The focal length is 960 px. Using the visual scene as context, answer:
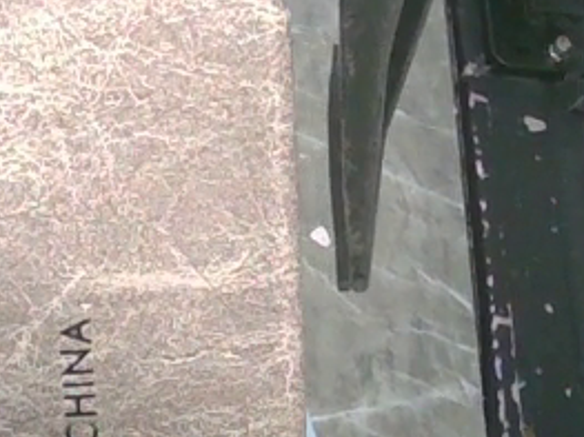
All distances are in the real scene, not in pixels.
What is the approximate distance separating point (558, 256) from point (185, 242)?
0.388 m

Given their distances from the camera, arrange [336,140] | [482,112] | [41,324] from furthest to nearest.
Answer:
[482,112] > [336,140] > [41,324]

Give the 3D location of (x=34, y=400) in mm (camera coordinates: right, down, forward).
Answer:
(-36, 25, 128)

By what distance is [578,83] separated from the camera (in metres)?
0.536

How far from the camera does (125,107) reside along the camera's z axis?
12.5 cm

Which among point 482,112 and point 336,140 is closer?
point 336,140

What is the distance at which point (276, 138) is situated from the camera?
0.422 feet

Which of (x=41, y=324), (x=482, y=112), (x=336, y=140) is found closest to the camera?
(x=41, y=324)

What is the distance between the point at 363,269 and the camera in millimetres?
166

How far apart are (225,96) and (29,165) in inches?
1.06

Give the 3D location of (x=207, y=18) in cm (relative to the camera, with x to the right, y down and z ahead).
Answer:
(-1.1, -2.5, 12.6)

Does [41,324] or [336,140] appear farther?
[336,140]

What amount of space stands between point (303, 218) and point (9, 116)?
0.345m

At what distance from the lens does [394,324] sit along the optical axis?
1.486 feet

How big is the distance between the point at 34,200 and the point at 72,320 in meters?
0.017

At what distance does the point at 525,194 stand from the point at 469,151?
0.112 feet

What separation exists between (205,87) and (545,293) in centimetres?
37.9

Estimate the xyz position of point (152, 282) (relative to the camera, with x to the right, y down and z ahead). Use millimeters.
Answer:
(-19, 9, 128)

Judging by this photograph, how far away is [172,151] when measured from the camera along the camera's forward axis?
12.7 cm

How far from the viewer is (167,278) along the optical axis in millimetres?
128

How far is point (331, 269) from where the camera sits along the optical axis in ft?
1.499

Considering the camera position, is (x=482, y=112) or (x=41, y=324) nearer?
(x=41, y=324)

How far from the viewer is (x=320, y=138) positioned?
49.1 centimetres
